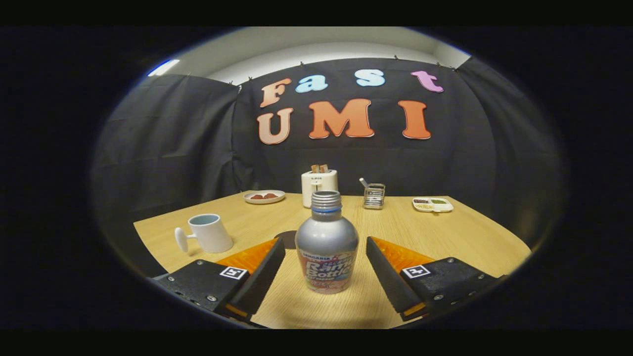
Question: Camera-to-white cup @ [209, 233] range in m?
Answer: 0.238 m

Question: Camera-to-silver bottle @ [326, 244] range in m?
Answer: 0.138 m

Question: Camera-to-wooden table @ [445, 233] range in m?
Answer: 0.298 m

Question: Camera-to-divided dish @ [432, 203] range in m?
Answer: 0.495 m

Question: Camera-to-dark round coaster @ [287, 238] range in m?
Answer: 0.349 m

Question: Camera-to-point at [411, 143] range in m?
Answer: 0.691 m

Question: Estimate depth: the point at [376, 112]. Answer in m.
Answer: 0.703 m

